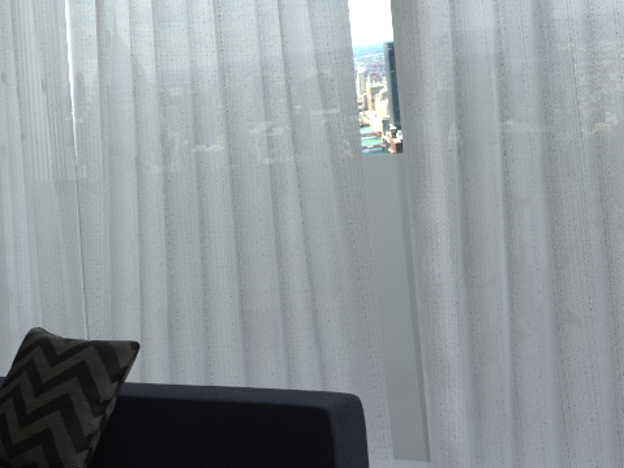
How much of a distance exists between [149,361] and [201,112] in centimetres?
84

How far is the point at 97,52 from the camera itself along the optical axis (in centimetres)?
390

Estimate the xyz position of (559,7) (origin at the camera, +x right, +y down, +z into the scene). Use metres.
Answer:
(0.65, -0.59, 3.02)

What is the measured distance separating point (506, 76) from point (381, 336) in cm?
91

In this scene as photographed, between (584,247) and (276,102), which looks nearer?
(584,247)

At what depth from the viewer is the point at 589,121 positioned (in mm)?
3007

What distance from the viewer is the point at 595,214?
3.02 metres

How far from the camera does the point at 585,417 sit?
3.10m

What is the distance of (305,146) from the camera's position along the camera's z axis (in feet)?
11.4

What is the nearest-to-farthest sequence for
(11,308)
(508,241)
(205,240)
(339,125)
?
(508,241)
(339,125)
(205,240)
(11,308)

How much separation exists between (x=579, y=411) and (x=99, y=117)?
72.5 inches

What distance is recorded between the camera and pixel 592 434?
10.2 ft

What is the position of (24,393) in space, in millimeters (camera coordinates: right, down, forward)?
(-760, 417, 3068)

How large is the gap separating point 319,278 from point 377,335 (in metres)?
0.24

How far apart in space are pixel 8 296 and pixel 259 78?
1320 mm

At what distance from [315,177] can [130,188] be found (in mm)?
731

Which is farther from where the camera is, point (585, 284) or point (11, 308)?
point (11, 308)

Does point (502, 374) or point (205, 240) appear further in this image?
point (205, 240)

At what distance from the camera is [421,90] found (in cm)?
322

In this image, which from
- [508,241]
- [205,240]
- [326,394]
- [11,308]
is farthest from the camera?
[11,308]

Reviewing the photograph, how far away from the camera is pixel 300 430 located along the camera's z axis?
281 cm

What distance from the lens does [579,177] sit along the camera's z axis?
305 cm

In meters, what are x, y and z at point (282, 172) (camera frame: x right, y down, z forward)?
(-0.09, -0.19, 3.54)
